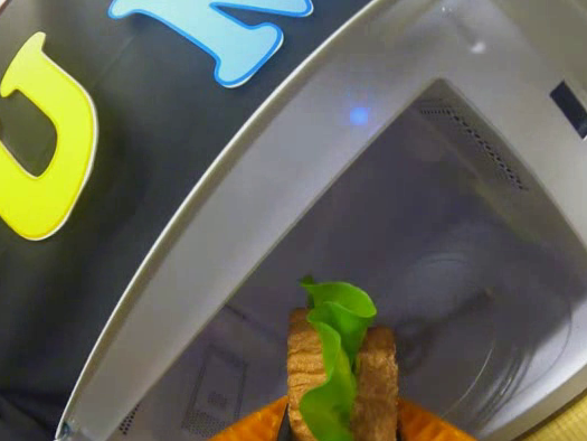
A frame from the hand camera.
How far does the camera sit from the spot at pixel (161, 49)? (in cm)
40.4 centimetres
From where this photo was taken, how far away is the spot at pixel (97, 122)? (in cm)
42.8 centimetres
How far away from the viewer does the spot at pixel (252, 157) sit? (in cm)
8.9 centimetres
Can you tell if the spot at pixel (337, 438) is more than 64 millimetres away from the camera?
yes
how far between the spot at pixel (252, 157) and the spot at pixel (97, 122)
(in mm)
449 millimetres
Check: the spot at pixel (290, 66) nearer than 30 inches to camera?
yes
